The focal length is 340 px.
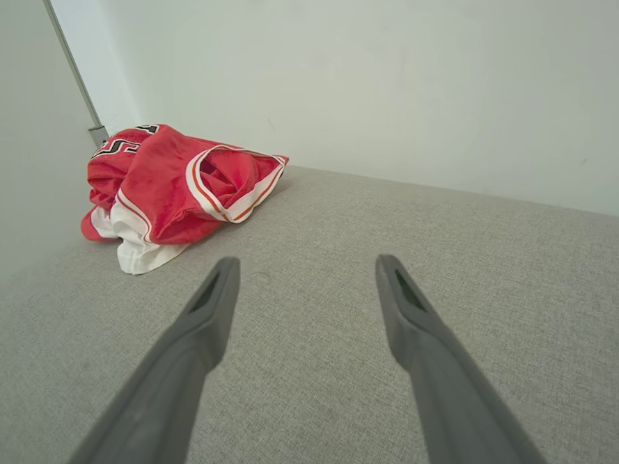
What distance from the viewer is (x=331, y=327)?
0.755 ft

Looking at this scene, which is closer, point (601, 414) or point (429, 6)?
point (601, 414)

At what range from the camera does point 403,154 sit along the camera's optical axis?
2.035 feet

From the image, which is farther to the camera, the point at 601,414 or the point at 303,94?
the point at 303,94

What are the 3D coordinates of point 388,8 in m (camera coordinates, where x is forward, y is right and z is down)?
(0.534, 0.121, -0.341)

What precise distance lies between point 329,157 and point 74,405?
603 millimetres

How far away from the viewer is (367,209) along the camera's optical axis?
36.8 cm

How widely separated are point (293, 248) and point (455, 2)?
42.6 cm

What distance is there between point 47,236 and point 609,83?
4.136ft

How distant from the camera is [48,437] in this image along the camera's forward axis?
0.711ft

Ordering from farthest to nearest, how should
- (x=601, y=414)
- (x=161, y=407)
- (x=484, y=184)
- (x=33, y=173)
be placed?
(x=33, y=173)
(x=484, y=184)
(x=601, y=414)
(x=161, y=407)

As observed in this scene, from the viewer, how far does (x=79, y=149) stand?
1.002m

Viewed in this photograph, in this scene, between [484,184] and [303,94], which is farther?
[303,94]

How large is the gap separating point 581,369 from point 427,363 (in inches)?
6.46

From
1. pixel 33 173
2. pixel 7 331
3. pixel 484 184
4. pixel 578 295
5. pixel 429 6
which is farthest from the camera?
pixel 33 173

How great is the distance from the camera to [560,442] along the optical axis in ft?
0.473

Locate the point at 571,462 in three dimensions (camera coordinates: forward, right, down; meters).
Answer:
(0.137, 0.118, 0.104)

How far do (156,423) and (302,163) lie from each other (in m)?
0.743

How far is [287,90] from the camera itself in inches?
28.17

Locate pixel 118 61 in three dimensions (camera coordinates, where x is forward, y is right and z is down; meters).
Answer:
(1.052, -0.569, -0.508)

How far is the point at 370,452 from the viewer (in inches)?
6.32

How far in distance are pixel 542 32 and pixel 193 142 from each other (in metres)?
0.465

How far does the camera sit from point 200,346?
0.266 feet
